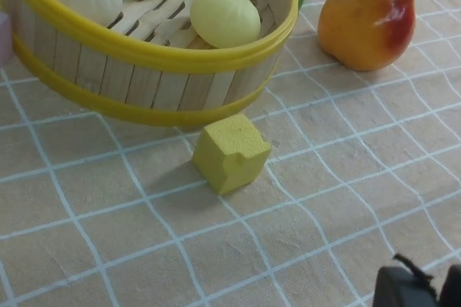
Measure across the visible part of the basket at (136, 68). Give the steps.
Actual size ≈ 19.5 cm
Edge pixels: (12, 28), (292, 28)
Size in the image = 292 - 12 = 280 px
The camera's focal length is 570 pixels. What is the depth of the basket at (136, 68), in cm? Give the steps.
Distance = focal length * actual size / size in the image = 570 * 19.5 / 280 = 39.7 cm
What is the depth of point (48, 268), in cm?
31.0
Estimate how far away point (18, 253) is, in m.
0.311
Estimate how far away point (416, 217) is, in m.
0.415
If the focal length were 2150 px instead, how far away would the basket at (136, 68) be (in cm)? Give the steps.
Distance = focal length * actual size / size in the image = 2150 * 19.5 / 280 = 149.7 cm
